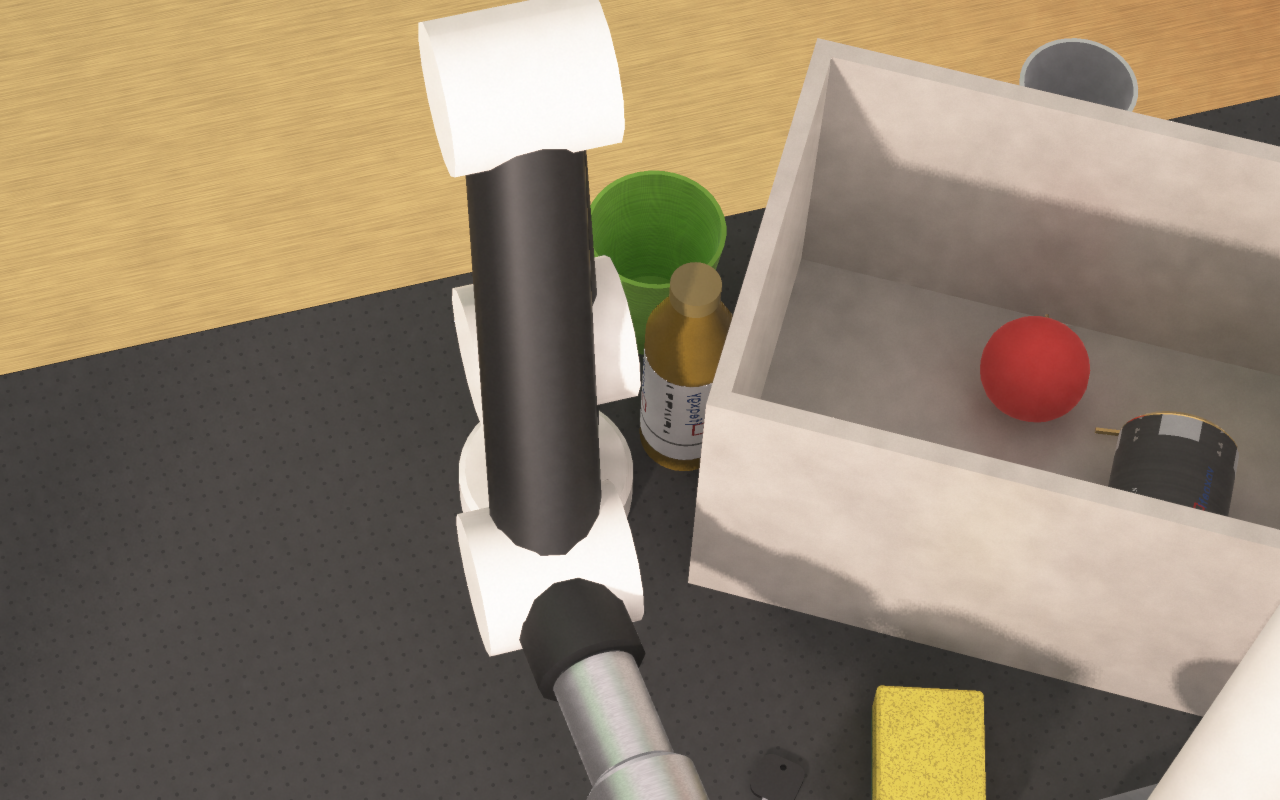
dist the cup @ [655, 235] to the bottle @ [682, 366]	0.6ft
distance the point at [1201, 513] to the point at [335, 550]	1.8ft
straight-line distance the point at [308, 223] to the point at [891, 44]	2.2ft
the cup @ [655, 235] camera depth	5.5ft
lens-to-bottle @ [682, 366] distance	5.0ft
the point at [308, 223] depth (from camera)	8.8ft
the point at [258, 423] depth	5.4ft
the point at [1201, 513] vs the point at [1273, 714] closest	the point at [1273, 714]
